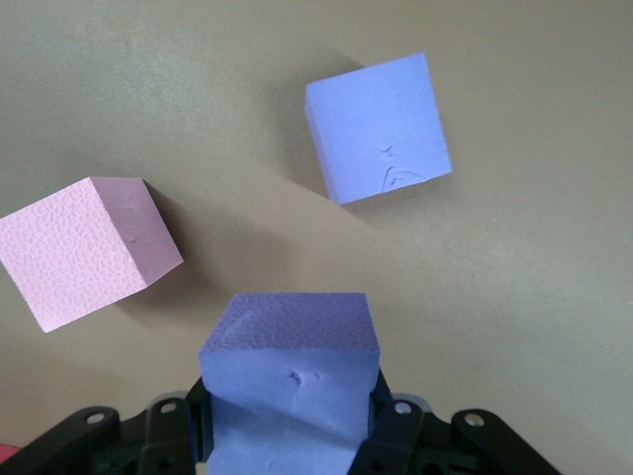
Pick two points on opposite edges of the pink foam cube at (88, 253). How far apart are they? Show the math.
Physical size ≈ 6.0 cm
Edges: (58, 191), (112, 303)
Size in pixels = √((112 − 58)² + (303 − 191)²) = 124 px
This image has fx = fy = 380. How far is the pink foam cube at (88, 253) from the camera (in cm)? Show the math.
Depth = focal length × physical size ÷ size in pixels = 380 × 6.0 ÷ 124 = 18.4 cm
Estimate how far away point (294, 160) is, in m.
0.248
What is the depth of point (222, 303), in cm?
25.9
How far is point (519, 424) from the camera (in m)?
0.283
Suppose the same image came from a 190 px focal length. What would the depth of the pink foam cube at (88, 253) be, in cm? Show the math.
Depth = focal length × physical size ÷ size in pixels = 190 × 6.0 ÷ 124 = 9.2 cm
